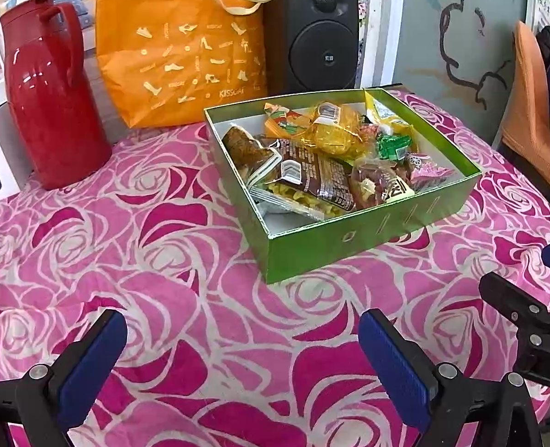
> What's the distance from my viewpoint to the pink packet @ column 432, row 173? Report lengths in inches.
11.3 in.
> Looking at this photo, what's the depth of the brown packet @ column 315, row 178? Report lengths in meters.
0.245 m.
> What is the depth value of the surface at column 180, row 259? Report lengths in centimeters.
25.2 cm.
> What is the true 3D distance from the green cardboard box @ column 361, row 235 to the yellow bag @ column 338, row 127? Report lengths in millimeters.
104 mm.
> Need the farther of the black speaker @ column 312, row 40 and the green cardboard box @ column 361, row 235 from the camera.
The black speaker.
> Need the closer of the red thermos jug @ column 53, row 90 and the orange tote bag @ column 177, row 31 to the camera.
The red thermos jug.
